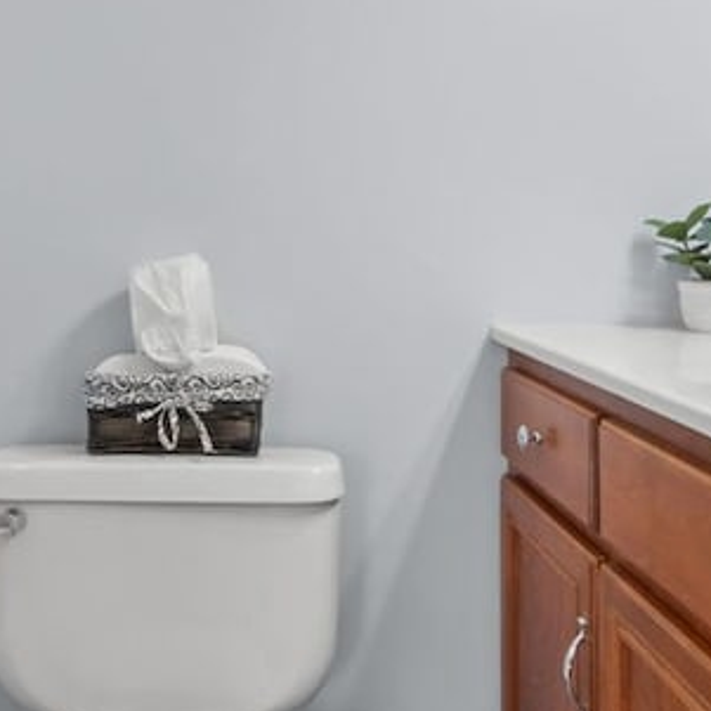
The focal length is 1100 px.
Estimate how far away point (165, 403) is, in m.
1.49
